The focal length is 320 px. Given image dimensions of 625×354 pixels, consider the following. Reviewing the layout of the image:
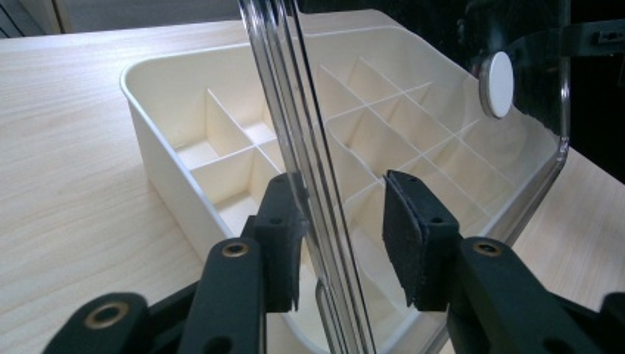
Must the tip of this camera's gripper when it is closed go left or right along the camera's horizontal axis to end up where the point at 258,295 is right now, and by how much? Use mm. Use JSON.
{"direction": "left", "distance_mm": 19}

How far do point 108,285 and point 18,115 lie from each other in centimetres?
14.9

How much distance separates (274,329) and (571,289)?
0.943 ft

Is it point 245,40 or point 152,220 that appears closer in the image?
point 152,220

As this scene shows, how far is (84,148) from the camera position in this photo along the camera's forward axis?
8.85 inches

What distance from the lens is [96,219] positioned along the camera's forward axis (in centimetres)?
19.6

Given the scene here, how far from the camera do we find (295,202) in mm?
88

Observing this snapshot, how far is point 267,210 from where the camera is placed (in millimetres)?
85

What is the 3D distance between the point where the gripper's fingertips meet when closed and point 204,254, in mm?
109

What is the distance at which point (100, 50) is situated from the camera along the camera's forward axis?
291mm

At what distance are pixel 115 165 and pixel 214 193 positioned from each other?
0.075m

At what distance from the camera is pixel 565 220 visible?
34.0cm

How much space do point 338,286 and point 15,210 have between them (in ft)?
0.672

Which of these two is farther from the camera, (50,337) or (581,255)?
(581,255)

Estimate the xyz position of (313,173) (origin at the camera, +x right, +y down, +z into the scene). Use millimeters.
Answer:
(0, -1, 84)

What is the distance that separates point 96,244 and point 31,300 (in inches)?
1.48

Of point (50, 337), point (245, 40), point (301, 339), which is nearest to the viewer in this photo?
point (301, 339)

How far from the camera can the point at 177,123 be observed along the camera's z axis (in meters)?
0.229

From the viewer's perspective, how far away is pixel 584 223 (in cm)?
34.6

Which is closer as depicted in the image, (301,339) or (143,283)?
(301,339)

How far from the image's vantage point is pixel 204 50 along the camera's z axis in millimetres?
208

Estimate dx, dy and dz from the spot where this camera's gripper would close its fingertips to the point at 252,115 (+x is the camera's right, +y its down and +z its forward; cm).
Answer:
(-6.2, -6.1, 16.5)

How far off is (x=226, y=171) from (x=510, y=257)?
0.169 m

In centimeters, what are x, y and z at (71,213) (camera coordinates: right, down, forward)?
(-14.7, 2.2, 19.4)

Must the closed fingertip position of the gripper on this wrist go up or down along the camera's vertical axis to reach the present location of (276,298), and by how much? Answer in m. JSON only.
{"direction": "down", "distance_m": 0.023}

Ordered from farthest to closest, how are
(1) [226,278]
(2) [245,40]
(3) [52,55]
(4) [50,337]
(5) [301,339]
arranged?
(2) [245,40] → (3) [52,55] → (4) [50,337] → (5) [301,339] → (1) [226,278]

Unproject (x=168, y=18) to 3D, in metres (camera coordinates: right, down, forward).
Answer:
(-0.657, -0.725, 1.449)
